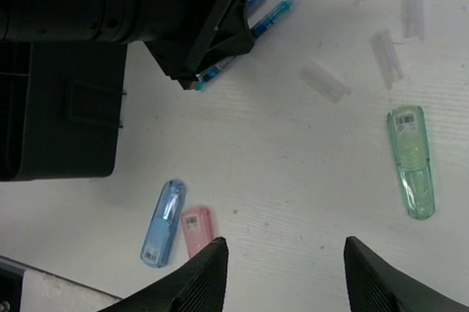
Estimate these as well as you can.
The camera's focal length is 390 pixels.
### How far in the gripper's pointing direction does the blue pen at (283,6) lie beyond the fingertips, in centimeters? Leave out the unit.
24.6

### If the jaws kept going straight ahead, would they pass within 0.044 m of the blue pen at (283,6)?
yes

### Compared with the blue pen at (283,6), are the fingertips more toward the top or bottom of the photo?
bottom

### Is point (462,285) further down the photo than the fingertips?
yes

